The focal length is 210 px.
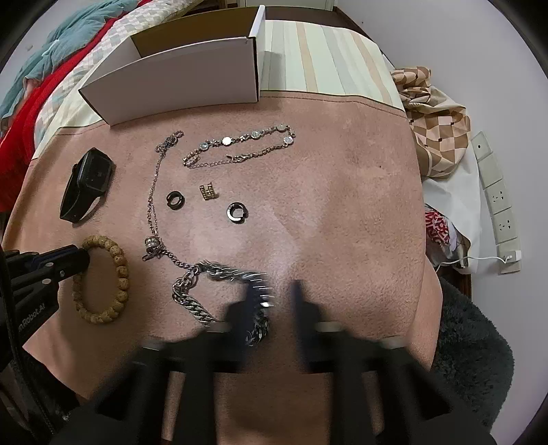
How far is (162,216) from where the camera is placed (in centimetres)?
14.3

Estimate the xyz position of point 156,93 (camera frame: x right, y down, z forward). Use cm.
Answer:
(-10.9, -13.1, 14.3)

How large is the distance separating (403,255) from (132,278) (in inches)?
8.04

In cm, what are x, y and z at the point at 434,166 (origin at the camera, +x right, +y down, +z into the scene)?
(43.4, -17.7, 42.3)

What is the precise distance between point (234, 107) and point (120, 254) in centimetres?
16.1

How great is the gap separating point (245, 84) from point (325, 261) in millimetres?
157

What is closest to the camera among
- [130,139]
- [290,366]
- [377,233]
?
[290,366]

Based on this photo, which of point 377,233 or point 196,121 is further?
point 196,121

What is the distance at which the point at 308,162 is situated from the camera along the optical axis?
15.3cm

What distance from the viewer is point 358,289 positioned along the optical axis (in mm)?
130

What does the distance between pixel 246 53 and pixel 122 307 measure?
0.698 feet

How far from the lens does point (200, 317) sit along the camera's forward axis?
0.408 ft

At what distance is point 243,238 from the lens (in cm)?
13.9

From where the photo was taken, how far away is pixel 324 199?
146 mm

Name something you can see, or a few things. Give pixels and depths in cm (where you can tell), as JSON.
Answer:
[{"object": "checked cloth", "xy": [435, 120], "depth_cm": 43.6}, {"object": "heavy silver chain bracelet", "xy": [192, 305]}, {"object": "striped cloth", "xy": [325, 62], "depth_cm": 19.1}, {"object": "white power strip", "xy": [497, 205]}, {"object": "thin chain necklace", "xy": [152, 192]}, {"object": "gold earring", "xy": [209, 192], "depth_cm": 14.4}]

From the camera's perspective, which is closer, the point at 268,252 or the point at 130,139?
the point at 268,252

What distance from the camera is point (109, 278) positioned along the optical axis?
130 mm

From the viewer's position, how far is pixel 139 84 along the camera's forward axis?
127 millimetres
